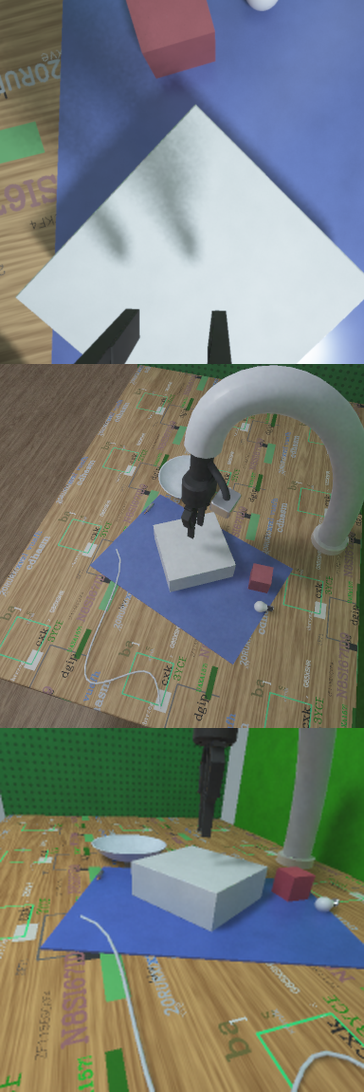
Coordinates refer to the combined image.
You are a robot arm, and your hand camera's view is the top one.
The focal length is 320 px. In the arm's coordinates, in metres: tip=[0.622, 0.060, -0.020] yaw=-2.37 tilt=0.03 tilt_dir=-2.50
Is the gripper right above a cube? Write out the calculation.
Cube: pixel (172, 28)
Spot straight below the gripper: (185, 293)
Offset right in the picture ≈ -0.009 m
Offset up in the picture ≈ 0.163 m
Picture right, in the arm's axes = (cos(yaw), sin(yaw)) = (cos(-2.37), sin(-2.37)) = (-0.717, -0.697)
Picture up, in the arm's axes = (-sin(yaw), cos(yaw)) = (0.697, -0.717)
Move = offset right · picture right + offset up · picture up = -0.009 · (-0.717, -0.697) + 0.163 · (0.697, -0.717) = (0.120, -0.111) m
New position = tip + move = (0.622, 0.060) + (0.120, -0.111) = (0.742, -0.051) m
Length of the move = √(0.120² + (-0.111)²) = 0.163 m
Lined up (within 0.02 m)? 0.163 ≥ 0.02, so no
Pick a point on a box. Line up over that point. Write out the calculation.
Box: pixel (195, 264)
Spot straight below the gripper: (185, 293)
Offset right in the picture ≈ 0.007 m
Offset up in the picture ≈ 0.018 m
Picture right, in the arm's axes = (cos(yaw), sin(yaw)) = (cos(-2.37), sin(-2.37)) = (-0.717, -0.697)
Picture up, in the arm's axes = (-sin(yaw), cos(yaw)) = (0.697, -0.717)
Move = offset right · picture right + offset up · picture up = 0.007 · (-0.717, -0.697) + 0.018 · (0.697, -0.717) = (0.008, -0.018) m
New position = tip + move = (0.622, 0.060) + (0.008, -0.018) = (0.630, 0.042) m
Length of the move = √(0.008² + (-0.018)²) = 0.01970 m
Already lined up (within 0.02 m)? 0.01970 < 0.02, so yes
